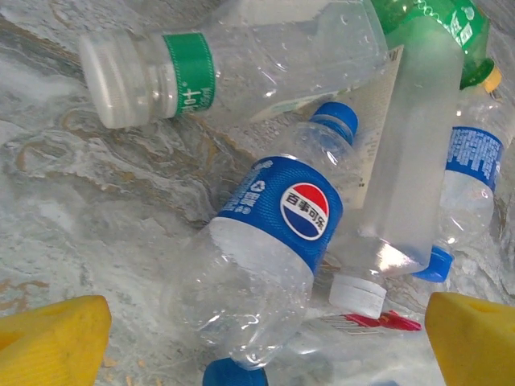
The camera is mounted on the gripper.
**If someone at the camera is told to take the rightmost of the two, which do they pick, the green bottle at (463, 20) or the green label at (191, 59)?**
the green bottle

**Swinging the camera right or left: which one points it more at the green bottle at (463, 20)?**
right

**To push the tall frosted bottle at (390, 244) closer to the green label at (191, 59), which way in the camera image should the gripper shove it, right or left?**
left

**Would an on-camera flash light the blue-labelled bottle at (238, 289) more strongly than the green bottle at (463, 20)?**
yes

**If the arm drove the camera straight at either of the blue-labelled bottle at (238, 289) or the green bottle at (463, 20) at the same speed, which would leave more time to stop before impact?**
the green bottle

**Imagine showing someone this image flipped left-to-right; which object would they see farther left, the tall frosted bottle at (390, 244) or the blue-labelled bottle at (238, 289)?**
the tall frosted bottle

